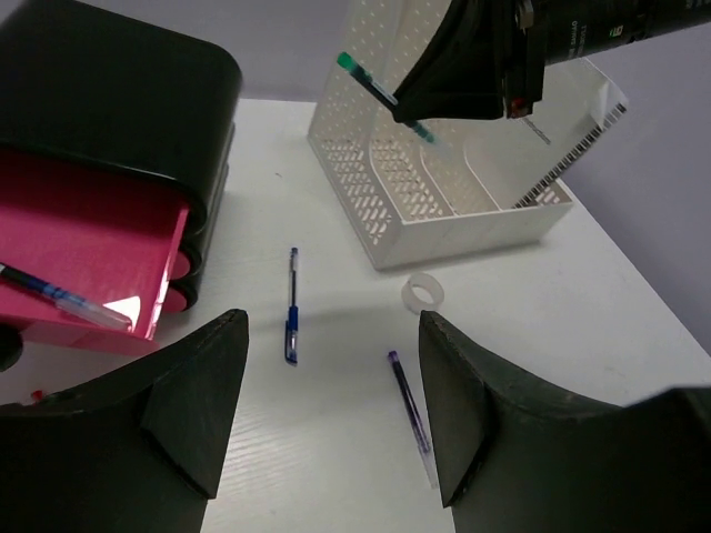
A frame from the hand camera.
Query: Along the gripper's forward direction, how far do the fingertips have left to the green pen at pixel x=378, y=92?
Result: ~217 mm
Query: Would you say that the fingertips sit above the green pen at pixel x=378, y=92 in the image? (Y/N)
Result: N
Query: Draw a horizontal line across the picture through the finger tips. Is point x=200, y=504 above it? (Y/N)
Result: N
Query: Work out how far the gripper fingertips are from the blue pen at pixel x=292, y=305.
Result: ~340 mm
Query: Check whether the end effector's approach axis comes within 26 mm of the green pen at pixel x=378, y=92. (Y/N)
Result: N
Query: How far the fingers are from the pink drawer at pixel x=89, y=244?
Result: ~243 mm
